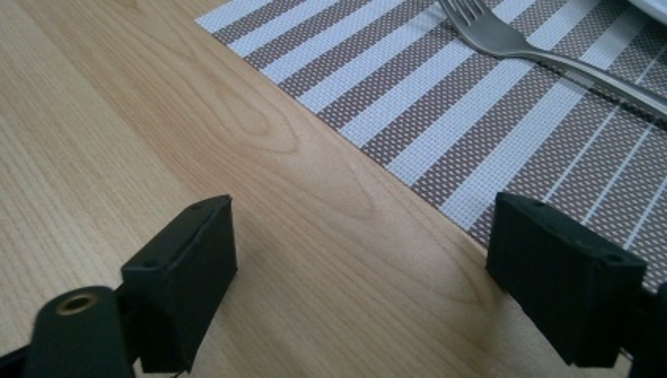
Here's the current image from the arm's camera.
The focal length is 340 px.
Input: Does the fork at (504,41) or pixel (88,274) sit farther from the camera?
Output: The fork at (504,41)
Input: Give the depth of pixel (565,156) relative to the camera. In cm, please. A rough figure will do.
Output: About 12 centimeters
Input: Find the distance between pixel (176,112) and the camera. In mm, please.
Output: About 132 millimeters
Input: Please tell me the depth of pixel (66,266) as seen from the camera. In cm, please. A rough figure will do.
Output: About 10 centimeters
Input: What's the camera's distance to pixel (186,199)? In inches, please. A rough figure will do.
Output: About 4 inches
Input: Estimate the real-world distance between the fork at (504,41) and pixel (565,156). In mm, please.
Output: About 60 millimeters
